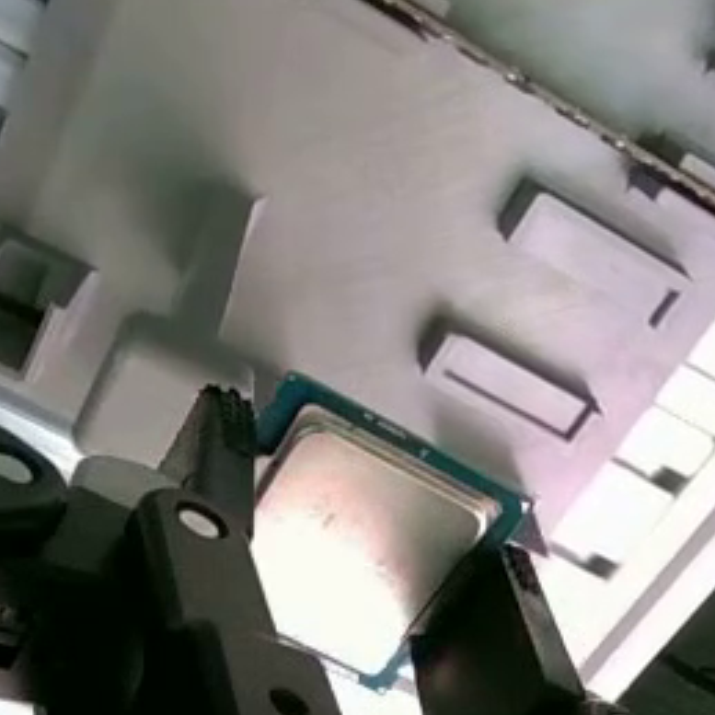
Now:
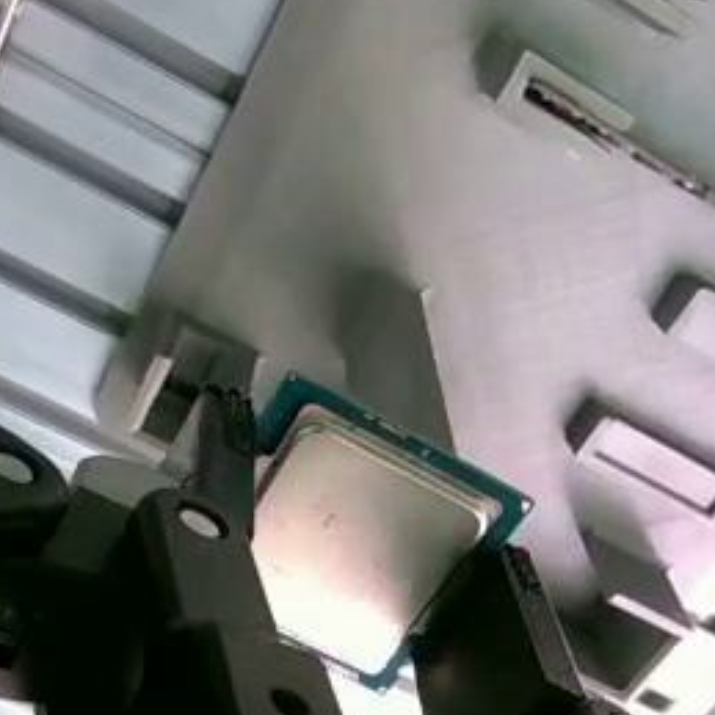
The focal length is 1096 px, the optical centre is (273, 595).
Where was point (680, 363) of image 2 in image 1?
[529, 276]
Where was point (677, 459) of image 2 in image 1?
[530, 379]
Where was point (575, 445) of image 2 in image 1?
[424, 365]
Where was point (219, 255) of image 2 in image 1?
[45, 164]
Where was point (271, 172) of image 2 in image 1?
[91, 74]
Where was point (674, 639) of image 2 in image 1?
hidden
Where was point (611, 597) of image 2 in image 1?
hidden
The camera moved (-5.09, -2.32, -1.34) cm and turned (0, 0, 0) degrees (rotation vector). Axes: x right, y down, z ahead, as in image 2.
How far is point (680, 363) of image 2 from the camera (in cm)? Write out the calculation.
Match in image 1: (529, 276)
Lens distortion: small
With the camera's turn undone = (529, 276) rotated by (0, 0, 0) degrees = (529, 276)
Shift in x = 529 − 680 = -151 px
Pixels from centre = 529 − 273 = 256 px
Depth = (focal length × move right − pixels from centre × move ahead) ÷ shift = (1096 × (-5.09) − 256 × (-1.34)) ÷ (-151) = (-5578.64 − (-343.04)) ÷ (-151) = -5235.6 ÷ (-151) = 34.7 cm
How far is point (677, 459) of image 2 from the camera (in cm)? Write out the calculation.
Match in image 1: (530, 379)
Lens distortion: small
With the camera's turn undone = (530, 379) rotated by (0, 0, 0) degrees = (530, 379)
Shift in x = 530 − 677 = -147 px
Pixels from centre = 530 − 273 = 257 px
Depth = (focal length × move right − pixels from centre × move ahead) ÷ shift = (1096 × (-5.09) − 257 × (-1.34)) ÷ (-147) = (-5578.64 − (-344.38)) ÷ (-147) = -5234.26 ÷ (-147) = 35.6 cm
